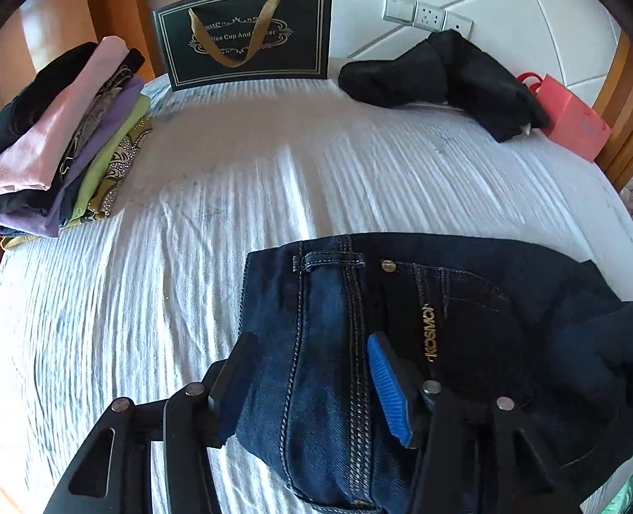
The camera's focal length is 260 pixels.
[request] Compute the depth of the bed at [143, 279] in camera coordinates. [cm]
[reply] 18.1
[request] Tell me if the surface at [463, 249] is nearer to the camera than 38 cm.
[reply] Yep
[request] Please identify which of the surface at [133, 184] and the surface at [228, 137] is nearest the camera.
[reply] surface at [133, 184]
